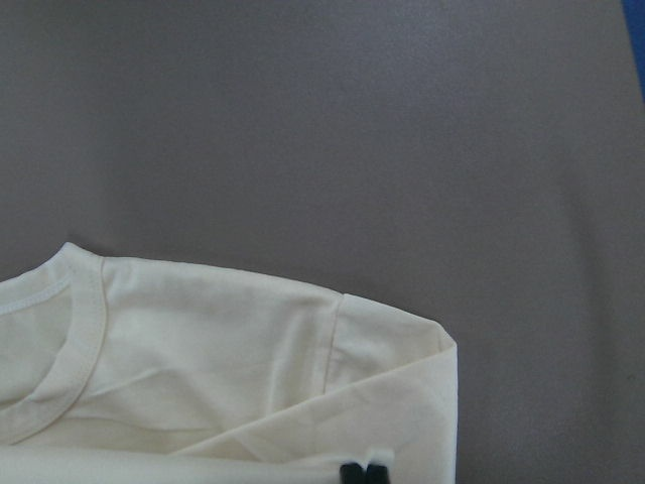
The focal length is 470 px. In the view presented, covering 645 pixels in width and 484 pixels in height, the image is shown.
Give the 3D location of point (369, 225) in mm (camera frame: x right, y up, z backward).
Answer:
(21, 7, -211)

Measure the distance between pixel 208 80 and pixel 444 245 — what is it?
13.4cm

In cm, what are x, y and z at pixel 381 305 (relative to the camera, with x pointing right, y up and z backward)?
(2.6, -2.9, -20.7)

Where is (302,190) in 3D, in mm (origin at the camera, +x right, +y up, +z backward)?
(-10, 23, -214)

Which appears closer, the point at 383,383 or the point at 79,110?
the point at 383,383

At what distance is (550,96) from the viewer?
0.665 ft

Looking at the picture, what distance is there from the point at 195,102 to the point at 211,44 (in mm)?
28

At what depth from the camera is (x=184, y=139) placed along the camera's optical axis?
0.22 meters

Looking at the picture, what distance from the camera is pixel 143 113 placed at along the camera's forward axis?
0.22 meters

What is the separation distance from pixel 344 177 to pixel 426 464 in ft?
0.42

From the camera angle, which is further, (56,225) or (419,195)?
(56,225)

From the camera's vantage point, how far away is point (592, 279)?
0.20 metres

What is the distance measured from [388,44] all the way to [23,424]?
254mm

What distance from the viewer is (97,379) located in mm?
225

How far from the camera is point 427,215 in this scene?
20.9cm

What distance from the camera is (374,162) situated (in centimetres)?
21.1

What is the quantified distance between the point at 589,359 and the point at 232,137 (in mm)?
188

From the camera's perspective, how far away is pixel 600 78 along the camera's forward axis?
20.0 centimetres

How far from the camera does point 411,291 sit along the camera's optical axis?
0.690 feet

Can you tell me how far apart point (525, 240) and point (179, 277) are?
15.7cm
